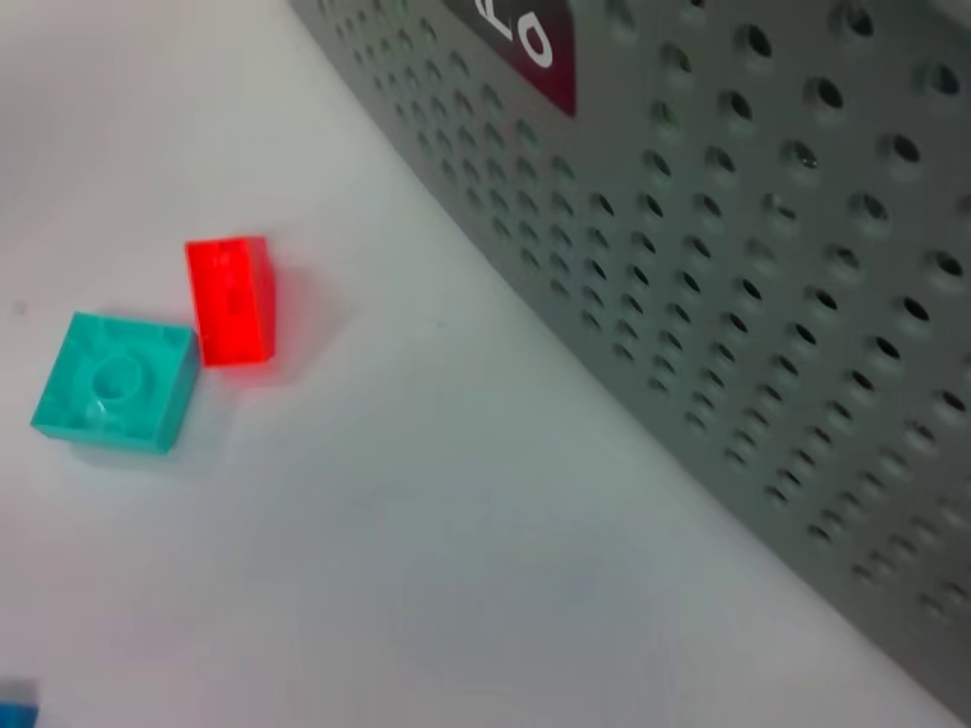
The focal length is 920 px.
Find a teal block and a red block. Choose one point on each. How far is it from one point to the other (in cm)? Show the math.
Teal block: pixel (116, 384), depth ≈ 22.5 cm
Red block: pixel (232, 298), depth ≈ 22.6 cm
Gap across the image ≈ 3.5 cm
Depth gap = 22.6 - 22.5 = 0.1 cm
Total distance = √(gap across the image² + depth gap²) = √(3.5² + 0.1²) = 3.5 cm
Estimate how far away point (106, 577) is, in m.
0.21
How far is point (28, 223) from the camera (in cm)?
26.1
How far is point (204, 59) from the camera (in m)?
0.28
